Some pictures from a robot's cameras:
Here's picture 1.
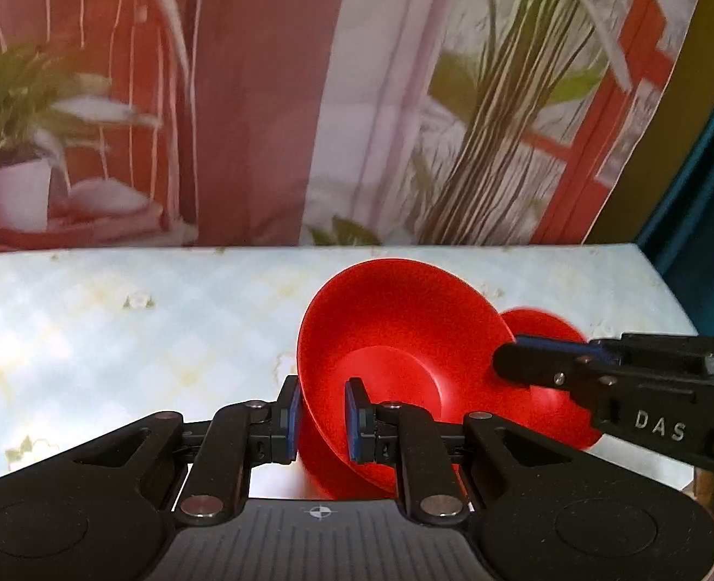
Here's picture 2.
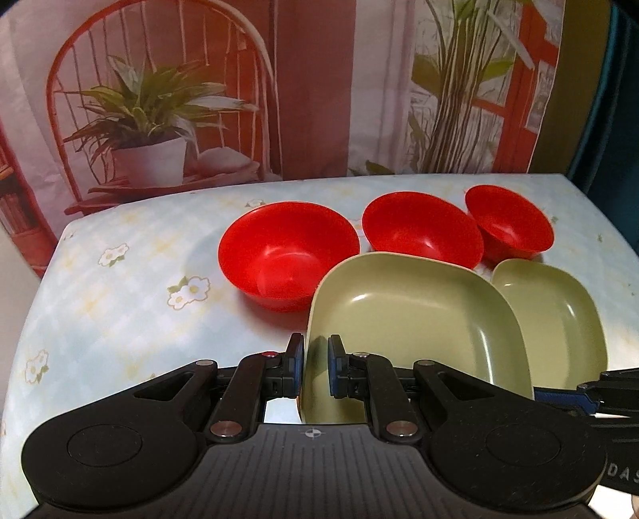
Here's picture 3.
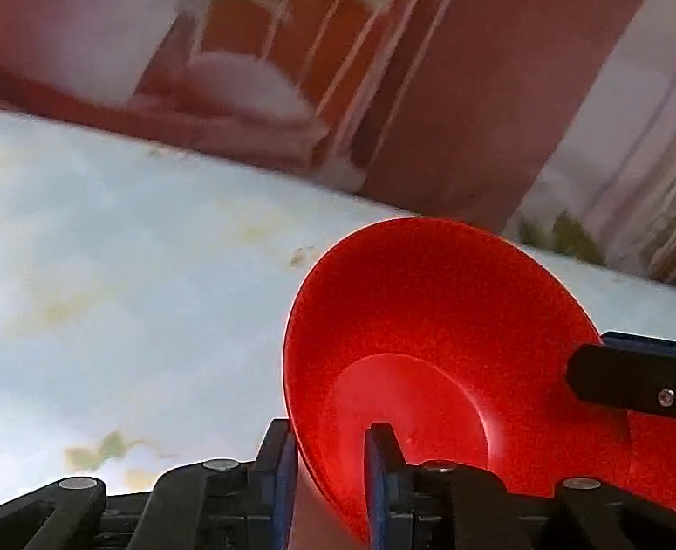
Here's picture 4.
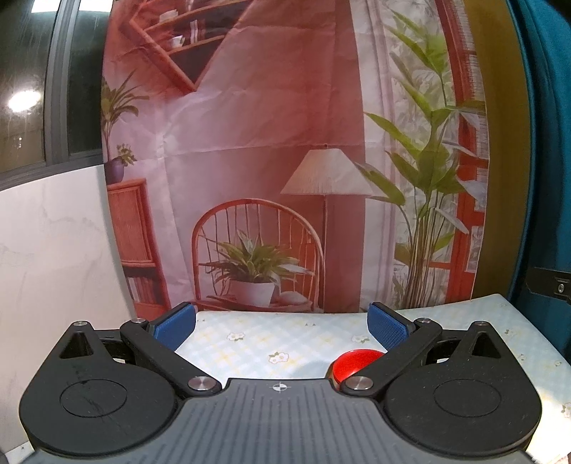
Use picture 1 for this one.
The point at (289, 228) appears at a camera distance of 42.3 cm.
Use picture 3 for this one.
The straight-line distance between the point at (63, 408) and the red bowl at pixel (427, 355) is 13.9 cm.
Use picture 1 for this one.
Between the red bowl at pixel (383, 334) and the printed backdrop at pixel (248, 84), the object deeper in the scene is the printed backdrop.
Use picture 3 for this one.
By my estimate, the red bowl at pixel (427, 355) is 22.0 cm from the camera.
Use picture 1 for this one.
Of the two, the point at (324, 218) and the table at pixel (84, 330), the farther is the point at (324, 218).
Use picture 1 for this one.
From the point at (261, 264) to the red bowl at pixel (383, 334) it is 16.0 cm.
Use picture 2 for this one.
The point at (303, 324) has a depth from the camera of 24.6 cm.
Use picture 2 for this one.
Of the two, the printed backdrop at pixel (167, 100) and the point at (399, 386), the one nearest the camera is the point at (399, 386).
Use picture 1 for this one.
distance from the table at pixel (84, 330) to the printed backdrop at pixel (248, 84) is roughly 23.2 cm
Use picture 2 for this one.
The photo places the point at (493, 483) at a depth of 3.6 cm.
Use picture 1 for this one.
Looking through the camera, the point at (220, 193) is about 37.3 cm away.
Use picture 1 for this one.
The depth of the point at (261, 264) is 33.9 cm.
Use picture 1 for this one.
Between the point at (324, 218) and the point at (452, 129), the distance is 15.9 cm.
